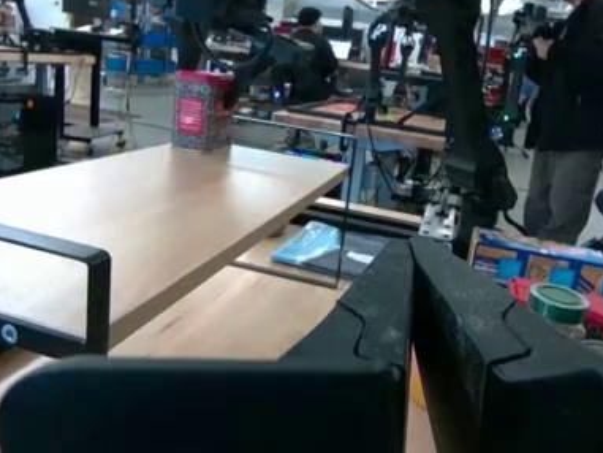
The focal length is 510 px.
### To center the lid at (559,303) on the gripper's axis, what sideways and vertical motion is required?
141 millimetres to the right, then 166 millimetres down

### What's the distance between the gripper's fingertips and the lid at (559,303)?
316 millimetres

